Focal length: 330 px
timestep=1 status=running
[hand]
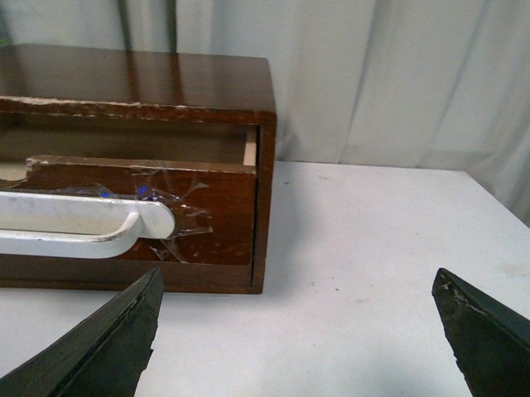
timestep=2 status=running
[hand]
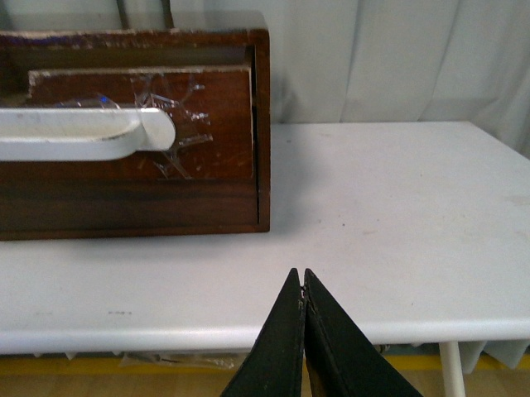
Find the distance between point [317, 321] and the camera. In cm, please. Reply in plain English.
Estimated at 7.6 centimetres.
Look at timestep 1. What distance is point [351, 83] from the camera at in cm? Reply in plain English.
About 55.6 centimetres.
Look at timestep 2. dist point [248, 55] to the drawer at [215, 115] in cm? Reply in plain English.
My estimate is 8.0 centimetres.
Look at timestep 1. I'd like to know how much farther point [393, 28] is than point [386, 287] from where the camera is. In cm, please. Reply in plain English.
My estimate is 10.7 centimetres.
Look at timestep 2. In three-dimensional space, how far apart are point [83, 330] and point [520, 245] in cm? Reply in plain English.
That's roughly 44.9 centimetres.
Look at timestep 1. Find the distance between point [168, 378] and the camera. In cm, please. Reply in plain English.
It's roughly 29.2 centimetres from the lens.
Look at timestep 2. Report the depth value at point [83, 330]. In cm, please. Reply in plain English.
It's roughly 27.9 centimetres from the lens.
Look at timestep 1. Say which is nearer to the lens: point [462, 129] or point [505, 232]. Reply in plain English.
Point [505, 232] sits closer.
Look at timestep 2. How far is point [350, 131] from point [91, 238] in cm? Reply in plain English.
Close to 48.3 centimetres.
